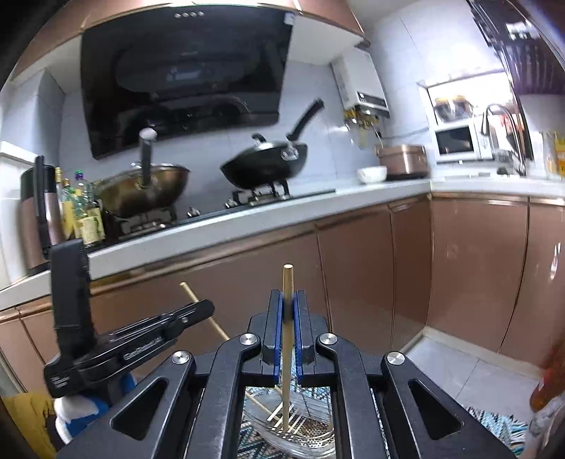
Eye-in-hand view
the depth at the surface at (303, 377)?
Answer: 2.6 in
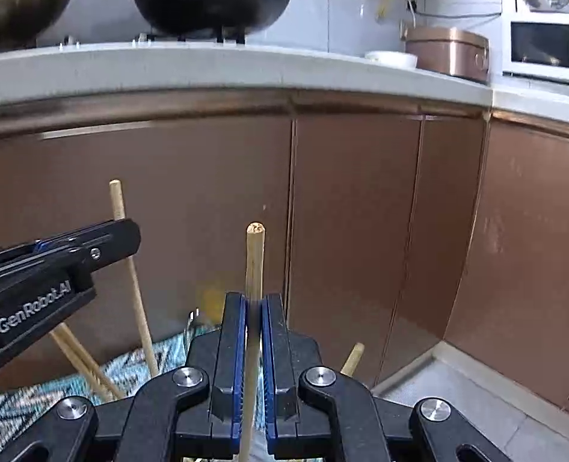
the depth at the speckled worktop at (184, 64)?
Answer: 13.2 in
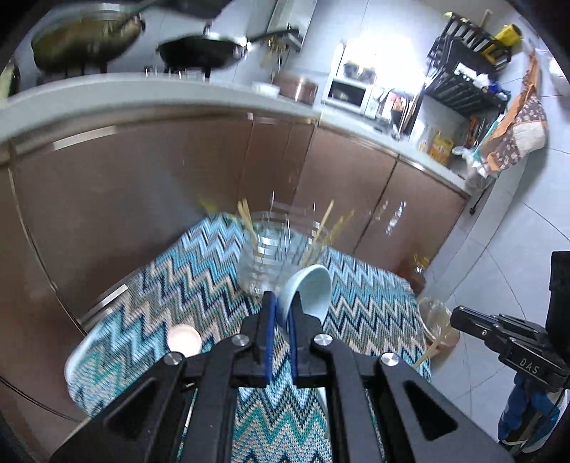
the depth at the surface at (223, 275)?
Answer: 16.2 in
